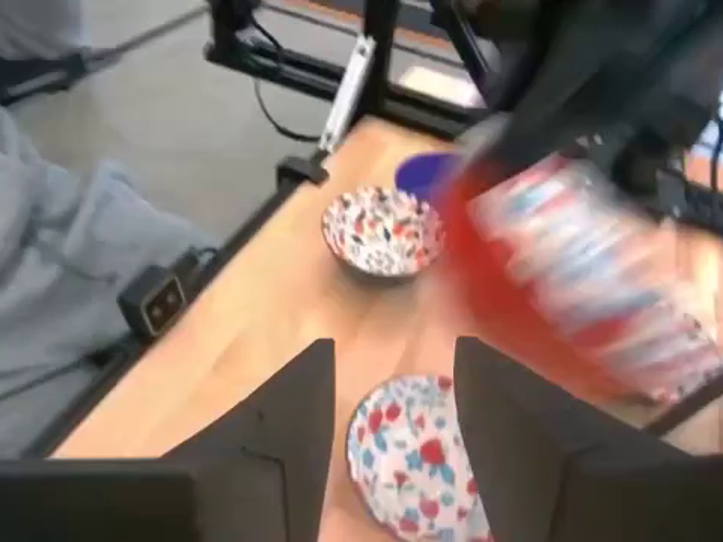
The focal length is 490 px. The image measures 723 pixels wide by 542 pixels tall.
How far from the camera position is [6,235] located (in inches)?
20.65

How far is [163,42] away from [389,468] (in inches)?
110.36

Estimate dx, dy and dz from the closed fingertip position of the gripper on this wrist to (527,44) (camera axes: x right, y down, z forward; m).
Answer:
(0.059, -0.111, 0.089)

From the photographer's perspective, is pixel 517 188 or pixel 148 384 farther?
pixel 148 384

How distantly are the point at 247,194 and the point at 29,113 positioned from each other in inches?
42.17

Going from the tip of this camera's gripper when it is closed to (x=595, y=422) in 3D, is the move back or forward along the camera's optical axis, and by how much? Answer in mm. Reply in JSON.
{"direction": "back", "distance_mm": 41}

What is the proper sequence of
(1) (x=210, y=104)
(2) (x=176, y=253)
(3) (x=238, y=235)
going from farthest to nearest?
(1) (x=210, y=104)
(2) (x=176, y=253)
(3) (x=238, y=235)

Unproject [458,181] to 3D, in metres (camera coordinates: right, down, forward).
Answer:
(0.041, -0.038, 0.207)

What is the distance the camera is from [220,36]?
2.394ft

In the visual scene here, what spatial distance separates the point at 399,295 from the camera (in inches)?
19.20

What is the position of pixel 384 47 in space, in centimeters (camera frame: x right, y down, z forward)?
(3.0, -28.7, 63.0)

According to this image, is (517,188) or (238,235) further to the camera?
(238,235)

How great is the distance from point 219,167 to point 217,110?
1.393 ft

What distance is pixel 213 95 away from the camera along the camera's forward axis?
225.6 centimetres

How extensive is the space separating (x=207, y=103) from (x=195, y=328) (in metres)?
2.029

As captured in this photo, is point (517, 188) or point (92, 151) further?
point (92, 151)

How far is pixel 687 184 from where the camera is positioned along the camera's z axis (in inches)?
24.52

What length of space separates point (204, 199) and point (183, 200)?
74 mm

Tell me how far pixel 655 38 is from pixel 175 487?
0.209m

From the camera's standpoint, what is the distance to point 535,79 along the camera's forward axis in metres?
0.200

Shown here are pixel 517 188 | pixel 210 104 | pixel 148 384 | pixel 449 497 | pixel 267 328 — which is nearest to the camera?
pixel 517 188

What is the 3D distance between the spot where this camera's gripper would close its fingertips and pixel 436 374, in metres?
0.336

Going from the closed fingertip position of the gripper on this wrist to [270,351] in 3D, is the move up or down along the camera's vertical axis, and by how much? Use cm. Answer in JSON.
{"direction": "down", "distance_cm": 5.2}

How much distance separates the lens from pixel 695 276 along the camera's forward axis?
0.550 meters

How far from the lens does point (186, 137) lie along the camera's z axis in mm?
2018

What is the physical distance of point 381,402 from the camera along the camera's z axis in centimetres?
36.1

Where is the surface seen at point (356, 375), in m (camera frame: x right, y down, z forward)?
(-0.005, 0.091, 0.423)
